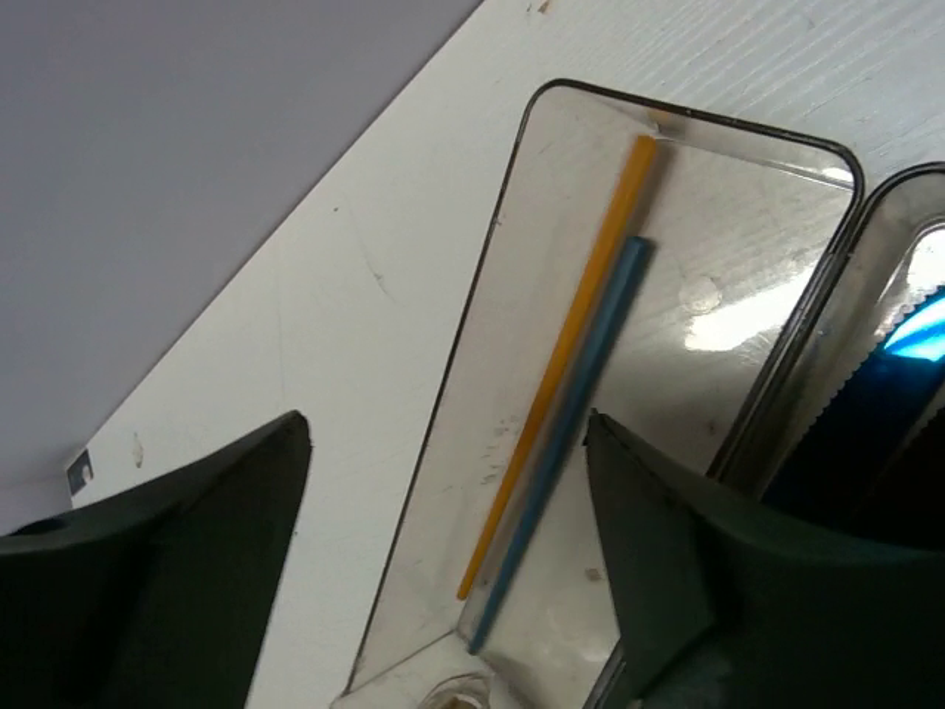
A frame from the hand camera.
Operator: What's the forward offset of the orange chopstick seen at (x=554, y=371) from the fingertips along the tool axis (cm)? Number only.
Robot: 5.0
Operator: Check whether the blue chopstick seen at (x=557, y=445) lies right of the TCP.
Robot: Yes
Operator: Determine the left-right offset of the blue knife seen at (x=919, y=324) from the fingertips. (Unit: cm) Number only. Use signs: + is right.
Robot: +11.5
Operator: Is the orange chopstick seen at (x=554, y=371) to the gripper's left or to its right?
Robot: right
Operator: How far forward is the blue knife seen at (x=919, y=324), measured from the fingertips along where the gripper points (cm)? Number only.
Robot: 1.5
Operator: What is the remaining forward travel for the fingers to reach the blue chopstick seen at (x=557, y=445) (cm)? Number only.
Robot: 3.1
